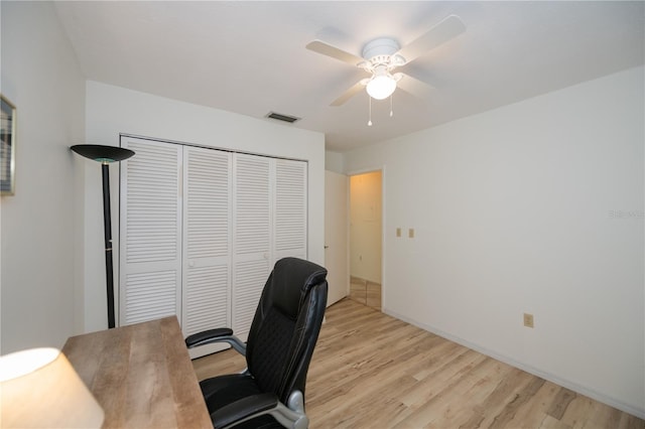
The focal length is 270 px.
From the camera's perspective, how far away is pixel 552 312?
7.23ft

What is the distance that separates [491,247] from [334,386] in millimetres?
1925

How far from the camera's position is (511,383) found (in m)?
2.17

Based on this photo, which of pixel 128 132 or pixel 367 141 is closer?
pixel 128 132

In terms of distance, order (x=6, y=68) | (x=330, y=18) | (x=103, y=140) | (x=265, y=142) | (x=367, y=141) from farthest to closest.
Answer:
(x=367, y=141) → (x=265, y=142) → (x=103, y=140) → (x=330, y=18) → (x=6, y=68)

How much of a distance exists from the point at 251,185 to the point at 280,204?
0.39 meters

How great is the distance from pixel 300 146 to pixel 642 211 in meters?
2.87

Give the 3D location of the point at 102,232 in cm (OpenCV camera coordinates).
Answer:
(-168, 13, 204)

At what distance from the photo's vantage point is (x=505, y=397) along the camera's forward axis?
6.58 feet

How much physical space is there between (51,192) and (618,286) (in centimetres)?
357

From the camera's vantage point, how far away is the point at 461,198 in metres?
2.84

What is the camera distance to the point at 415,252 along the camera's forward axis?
3.29 m

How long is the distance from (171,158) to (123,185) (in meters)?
0.43

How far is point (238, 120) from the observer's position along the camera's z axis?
2674mm

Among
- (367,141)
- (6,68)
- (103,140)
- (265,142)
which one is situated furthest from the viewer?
(367,141)

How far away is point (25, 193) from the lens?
1049mm

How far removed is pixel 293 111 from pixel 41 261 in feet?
6.89

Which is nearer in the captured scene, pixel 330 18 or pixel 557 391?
pixel 330 18

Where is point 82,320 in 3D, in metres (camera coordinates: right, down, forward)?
(-1.72, 0.76, 1.92)

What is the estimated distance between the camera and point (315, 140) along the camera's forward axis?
3250 millimetres

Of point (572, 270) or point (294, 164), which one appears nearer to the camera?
point (572, 270)

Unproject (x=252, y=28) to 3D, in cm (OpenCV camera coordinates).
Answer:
(-38, -102, 147)

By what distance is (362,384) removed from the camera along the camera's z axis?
213cm
